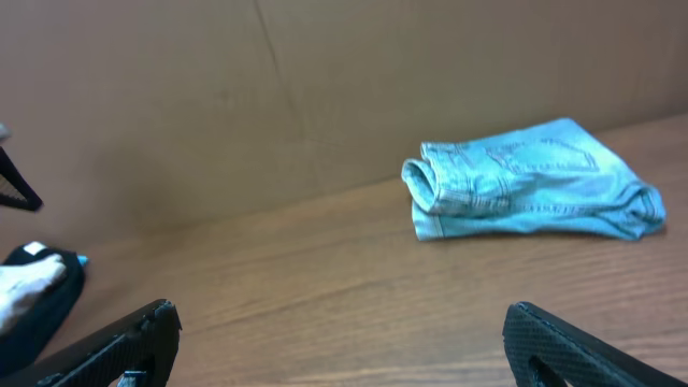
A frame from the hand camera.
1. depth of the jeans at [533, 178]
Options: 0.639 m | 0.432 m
0.432 m
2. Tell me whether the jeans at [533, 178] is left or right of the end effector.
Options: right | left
right
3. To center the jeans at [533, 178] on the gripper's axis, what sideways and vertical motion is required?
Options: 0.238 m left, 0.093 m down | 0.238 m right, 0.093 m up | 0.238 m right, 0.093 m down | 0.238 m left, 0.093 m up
0.238 m right, 0.093 m down
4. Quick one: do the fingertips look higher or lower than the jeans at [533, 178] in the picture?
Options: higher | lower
lower
